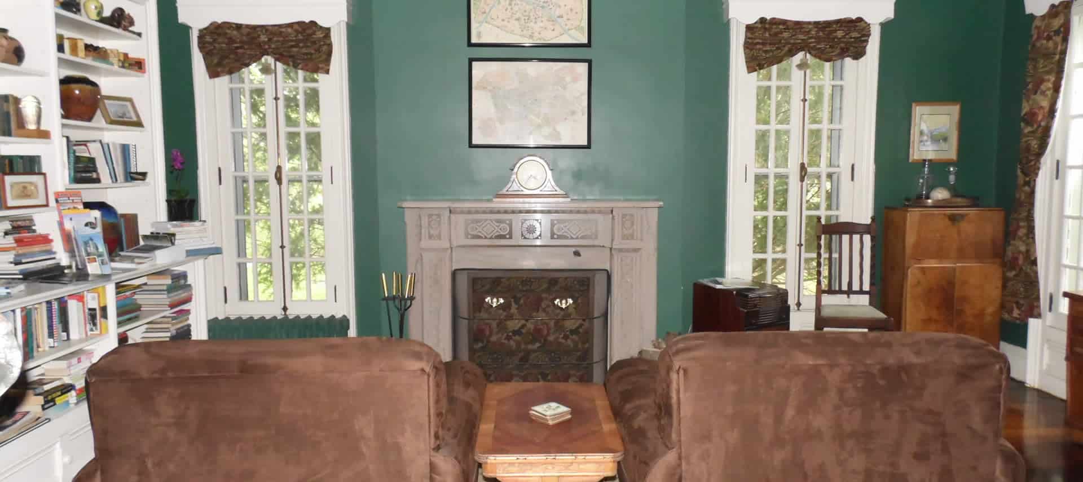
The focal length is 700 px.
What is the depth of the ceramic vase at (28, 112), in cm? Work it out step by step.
Opposite edges: (31, 94), (31, 129)
Actual span ≈ 13.9 cm
Apparent span = 129 - 94 = 35 px
Depth = focal length * actual span / apparent span = 700 * 13.9 / 35 = 278.0 cm
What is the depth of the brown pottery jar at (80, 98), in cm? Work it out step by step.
Opposite edges: (80, 75), (80, 121)
Actual span ≈ 20.8 cm
Apparent span = 121 - 75 = 46 px
Depth = focal length * actual span / apparent span = 700 * 20.8 / 46 = 316.5 cm
